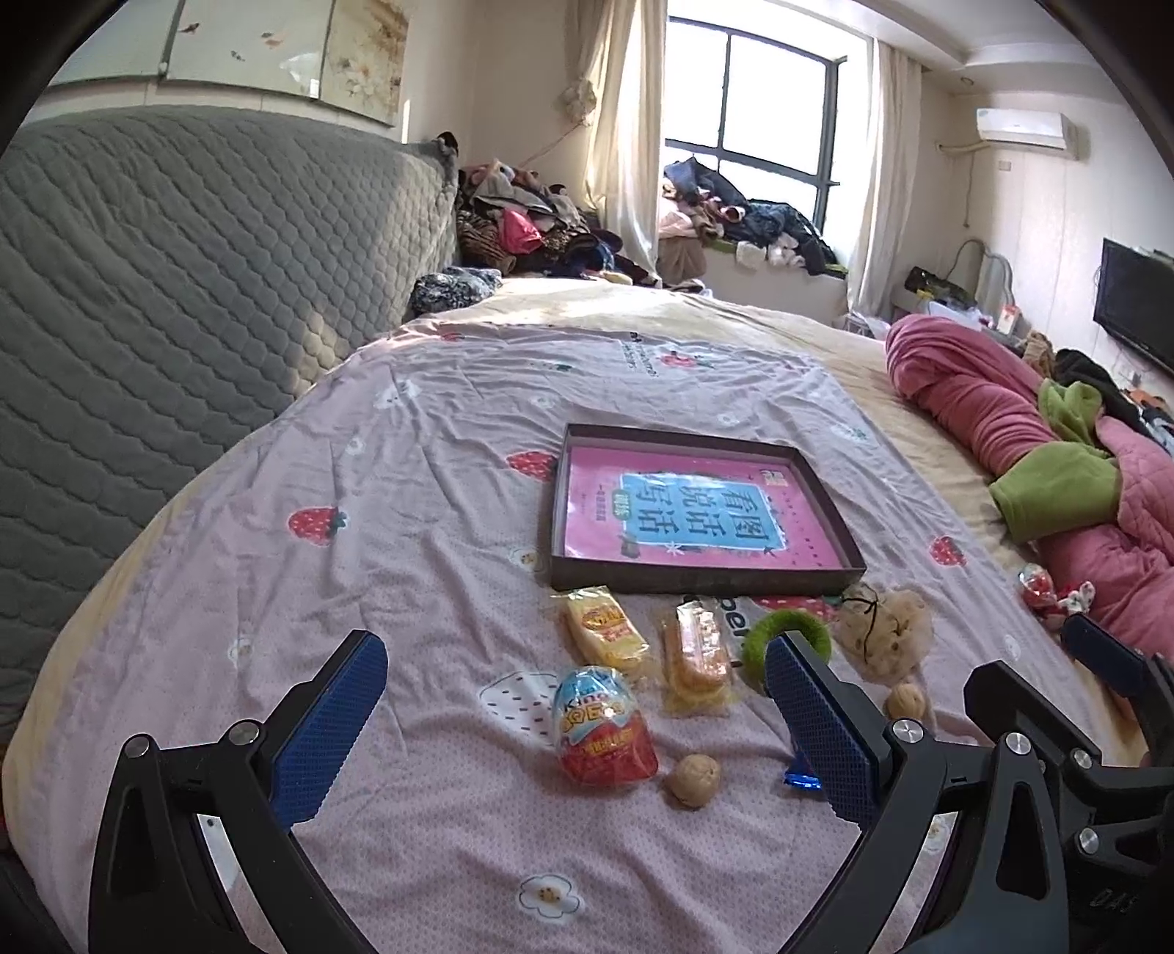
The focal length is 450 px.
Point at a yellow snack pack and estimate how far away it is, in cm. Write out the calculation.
Position in the image: (604, 632)
Endpoints: (579, 653), (628, 617)
Apparent size = √((628 - 579)² + (653 - 617)²) = 61 px
True size ≈ 4.4 cm
Depth = focal length × true size / apparent size = 450 × 4.4 / 61 = 32.5 cm
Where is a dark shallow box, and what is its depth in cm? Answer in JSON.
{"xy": [704, 577], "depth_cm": 37.0}
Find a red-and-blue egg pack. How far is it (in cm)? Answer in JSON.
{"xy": [602, 726], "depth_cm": 22.5}
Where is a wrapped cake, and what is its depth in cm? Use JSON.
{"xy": [695, 657], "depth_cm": 29.3}
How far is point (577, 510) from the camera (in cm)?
45.7
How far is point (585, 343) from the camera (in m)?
0.862
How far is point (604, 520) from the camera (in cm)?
44.7
